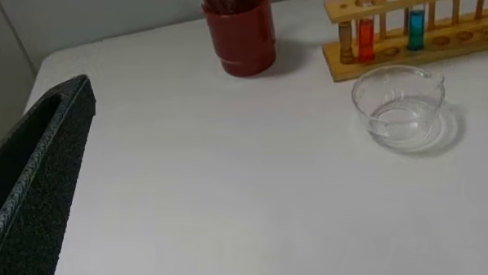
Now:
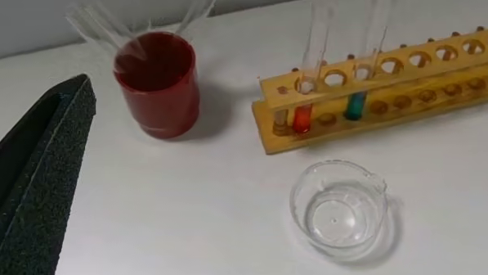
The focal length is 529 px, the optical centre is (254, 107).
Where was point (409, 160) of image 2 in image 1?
[472, 80]
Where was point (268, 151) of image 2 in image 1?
[336, 78]
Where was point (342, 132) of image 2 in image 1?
[405, 59]
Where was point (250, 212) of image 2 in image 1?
[317, 121]
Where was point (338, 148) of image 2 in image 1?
[402, 74]
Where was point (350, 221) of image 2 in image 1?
[413, 124]
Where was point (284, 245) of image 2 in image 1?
[348, 143]
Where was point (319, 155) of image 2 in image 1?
[383, 80]
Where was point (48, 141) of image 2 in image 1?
on the gripper
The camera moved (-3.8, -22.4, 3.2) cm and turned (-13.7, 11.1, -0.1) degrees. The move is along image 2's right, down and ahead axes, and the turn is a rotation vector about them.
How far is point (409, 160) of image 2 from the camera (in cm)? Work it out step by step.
Same point in image 1: (472, 80)
Lens distortion: small
With the camera's turn undone = (472, 80) rotated by (13.7, -11.1, 0.1) degrees = (366, -45)
Disparity in y = -45 − 160 = -205 px
Pixels from centre = -45 − 107 = -152 px
Depth = (focal length × move down − pixels from centre × move ahead) / disparity = (529 × (-22.4) − (-152) × 3.2) / (-205) = (-11849.6 − (-486.4)) / (-205) = -11363.2 / (-205) = 55.4 cm
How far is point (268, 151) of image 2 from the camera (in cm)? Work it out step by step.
Same point in image 1: (336, 78)
Lens distortion: small
With the camera's turn undone = (336, 78) rotated by (13.7, -11.1, 0.1) degrees = (234, -52)
Disparity in y = -52 − 151 = -203 px
Pixels from centre = -52 − 107 = -159 px
Depth = (focal length × move down − pixels from centre × move ahead) / disparity = (529 × (-22.4) − (-159) × 3.2) / (-203) = (-11849.6 − (-508.8)) / (-203) = -11340.8 / (-203) = 55.9 cm
